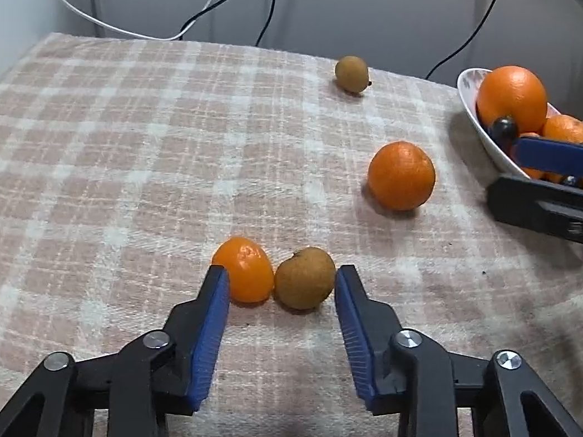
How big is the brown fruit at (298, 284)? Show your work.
Actual size ≈ 2.8 cm
Opposite edges: (278, 300), (332, 259)
Apparent size = √((332 - 278)² + (300 - 259)²) = 68 px
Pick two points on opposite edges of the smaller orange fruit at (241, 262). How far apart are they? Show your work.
Actual size ≈ 3.0 cm
Opposite edges: (228, 239), (263, 301)
Apparent size = √((263 - 228)² + (301 - 239)²) = 71 px
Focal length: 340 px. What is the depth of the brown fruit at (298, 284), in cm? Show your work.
Distance from the camera = focal length · actual size / apparent size = 340 · 2.8 / 68 = 14.0 cm
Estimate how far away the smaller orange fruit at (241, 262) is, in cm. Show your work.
Distance from the camera = focal length · actual size / apparent size = 340 · 3.0 / 71 = 14.4 cm
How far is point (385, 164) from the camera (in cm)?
17.4
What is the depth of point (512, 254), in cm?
18.4
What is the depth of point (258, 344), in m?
0.129
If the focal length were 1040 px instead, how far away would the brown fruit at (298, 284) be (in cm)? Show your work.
Distance from the camera = focal length · actual size / apparent size = 1040 · 2.8 / 68 = 42.8 cm
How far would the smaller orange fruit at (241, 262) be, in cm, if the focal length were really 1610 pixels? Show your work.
Distance from the camera = focal length · actual size / apparent size = 1610 · 3.0 / 71 = 68.0 cm
